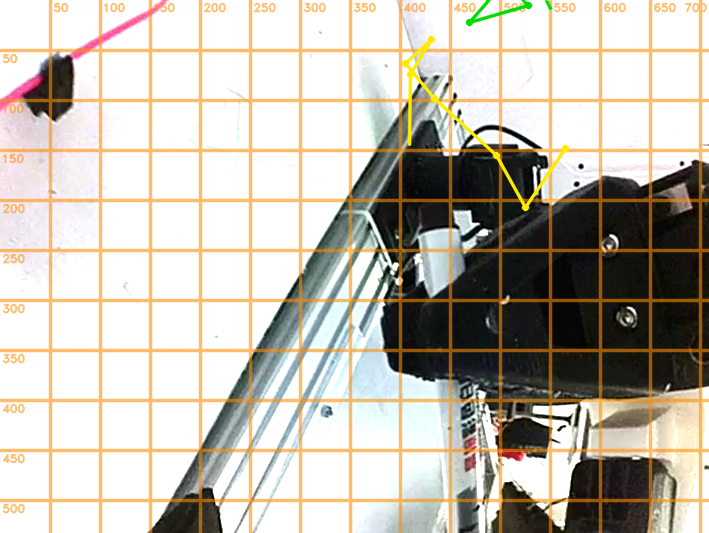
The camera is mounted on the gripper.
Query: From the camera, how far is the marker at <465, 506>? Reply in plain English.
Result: 10.5cm or so.
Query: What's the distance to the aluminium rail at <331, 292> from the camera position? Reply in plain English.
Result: 41.1cm from the camera.
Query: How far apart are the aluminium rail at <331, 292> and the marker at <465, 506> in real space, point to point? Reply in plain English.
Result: About 31.1cm.
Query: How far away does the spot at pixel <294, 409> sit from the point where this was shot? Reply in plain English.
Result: The spot at pixel <294, 409> sits about 36.5cm away.
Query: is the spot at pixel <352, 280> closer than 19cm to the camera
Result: No.
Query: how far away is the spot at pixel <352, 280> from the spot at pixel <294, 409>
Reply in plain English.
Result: My estimate is 12.9cm.
